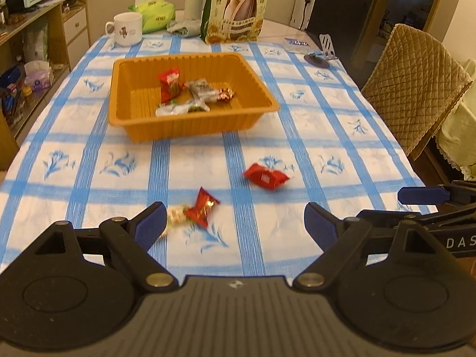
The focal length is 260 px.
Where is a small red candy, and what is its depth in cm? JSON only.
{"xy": [201, 206], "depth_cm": 32.5}
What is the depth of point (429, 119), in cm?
77.3
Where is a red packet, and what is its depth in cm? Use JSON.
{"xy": [266, 177], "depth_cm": 37.2}
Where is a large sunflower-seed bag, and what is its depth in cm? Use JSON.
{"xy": [240, 9], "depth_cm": 68.2}
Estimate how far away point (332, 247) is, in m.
0.074
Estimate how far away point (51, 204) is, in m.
0.295
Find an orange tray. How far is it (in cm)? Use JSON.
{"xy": [128, 128], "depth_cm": 37.2}
